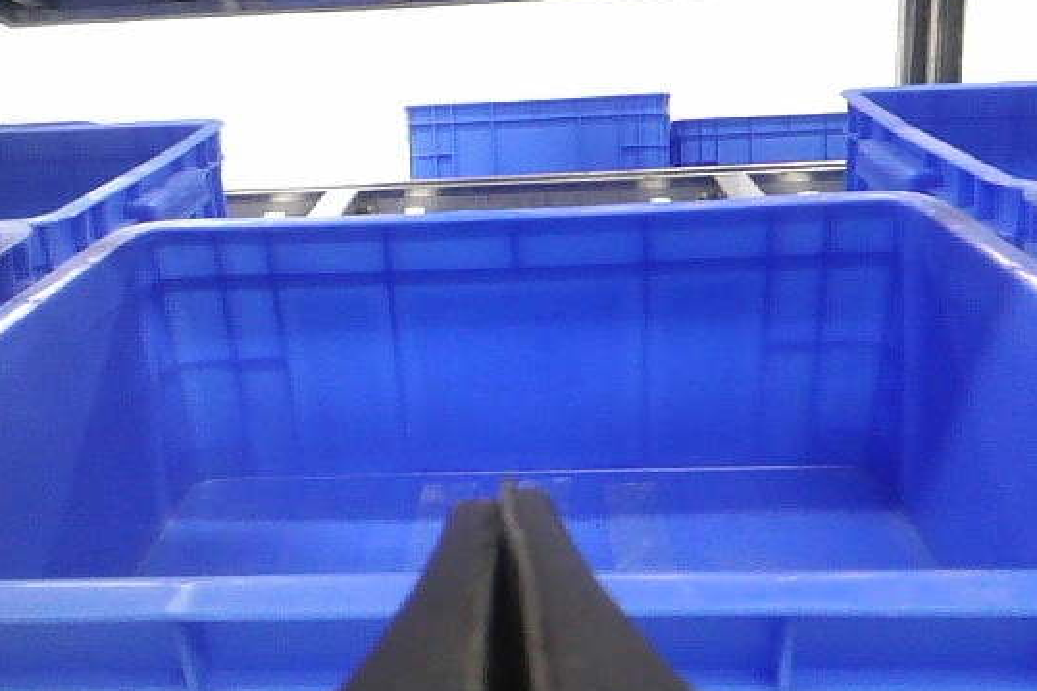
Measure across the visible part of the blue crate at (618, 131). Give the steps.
Physical size: about 41.9 cm
Edges: (409, 143), (667, 130)
Size in pixels = sqrt((667 - 409)^2 + (143 - 130)^2) = 258 px
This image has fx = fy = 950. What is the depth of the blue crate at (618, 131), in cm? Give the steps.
Distance = focal length * physical size / size in pixels = 950 * 41.9 / 258 = 154.3 cm
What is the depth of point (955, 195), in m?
0.568
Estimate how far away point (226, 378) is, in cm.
54.3
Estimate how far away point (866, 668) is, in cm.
21.9
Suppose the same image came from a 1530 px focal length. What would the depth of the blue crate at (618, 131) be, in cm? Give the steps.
Distance = focal length * physical size / size in pixels = 1530 * 41.9 / 258 = 248.5 cm
